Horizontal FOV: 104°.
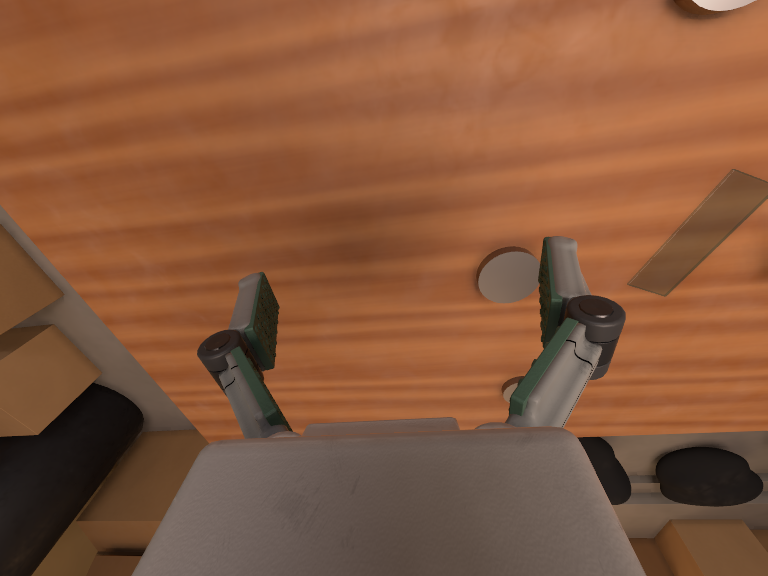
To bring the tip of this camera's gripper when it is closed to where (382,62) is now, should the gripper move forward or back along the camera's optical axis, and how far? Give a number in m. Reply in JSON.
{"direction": "forward", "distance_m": 0.101}

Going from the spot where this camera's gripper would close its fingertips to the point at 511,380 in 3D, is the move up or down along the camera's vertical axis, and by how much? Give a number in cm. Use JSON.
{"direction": "down", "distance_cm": 15.0}

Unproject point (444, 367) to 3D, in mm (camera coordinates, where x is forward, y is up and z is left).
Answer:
(466, -122, -93)

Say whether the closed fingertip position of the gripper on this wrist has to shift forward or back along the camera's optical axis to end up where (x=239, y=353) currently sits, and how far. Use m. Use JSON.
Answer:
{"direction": "back", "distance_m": 0.049}

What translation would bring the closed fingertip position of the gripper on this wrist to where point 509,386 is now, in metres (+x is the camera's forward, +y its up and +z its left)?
(0.307, -0.158, -0.185)

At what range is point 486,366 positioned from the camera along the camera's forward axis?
0.460 metres

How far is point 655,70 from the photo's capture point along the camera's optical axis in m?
0.252

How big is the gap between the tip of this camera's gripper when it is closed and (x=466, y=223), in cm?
20.7

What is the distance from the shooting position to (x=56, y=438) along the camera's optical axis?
1.572m

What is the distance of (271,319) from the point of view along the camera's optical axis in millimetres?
148

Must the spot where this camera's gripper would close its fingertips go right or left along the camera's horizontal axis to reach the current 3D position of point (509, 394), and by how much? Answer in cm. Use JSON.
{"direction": "right", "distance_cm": 19.0}

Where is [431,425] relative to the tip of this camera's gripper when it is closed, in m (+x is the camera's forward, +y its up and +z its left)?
(-0.093, -0.036, -0.003)

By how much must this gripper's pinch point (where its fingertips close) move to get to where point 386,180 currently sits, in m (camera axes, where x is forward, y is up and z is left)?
(0.156, 0.105, 0.005)

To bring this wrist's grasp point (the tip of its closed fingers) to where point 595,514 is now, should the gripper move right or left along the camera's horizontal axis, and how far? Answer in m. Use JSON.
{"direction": "right", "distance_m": 0.023}

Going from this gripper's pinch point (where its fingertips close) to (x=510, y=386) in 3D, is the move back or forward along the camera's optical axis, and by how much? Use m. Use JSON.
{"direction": "forward", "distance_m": 0.307}

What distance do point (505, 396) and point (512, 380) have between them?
0.032 metres

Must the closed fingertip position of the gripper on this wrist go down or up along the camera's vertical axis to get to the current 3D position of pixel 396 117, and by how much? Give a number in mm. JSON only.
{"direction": "up", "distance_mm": 152}

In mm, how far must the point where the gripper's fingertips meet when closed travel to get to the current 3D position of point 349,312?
266
